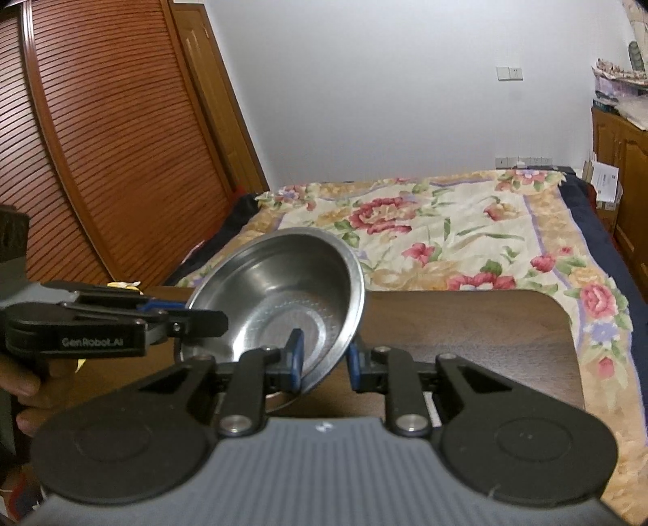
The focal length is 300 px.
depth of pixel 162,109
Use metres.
0.973 m
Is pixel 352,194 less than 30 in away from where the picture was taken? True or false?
false
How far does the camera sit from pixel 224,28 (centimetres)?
168.7 cm
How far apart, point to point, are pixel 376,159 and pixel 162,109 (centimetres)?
145.1 cm
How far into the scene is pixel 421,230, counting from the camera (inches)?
36.7 in
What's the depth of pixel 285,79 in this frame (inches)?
72.8 in
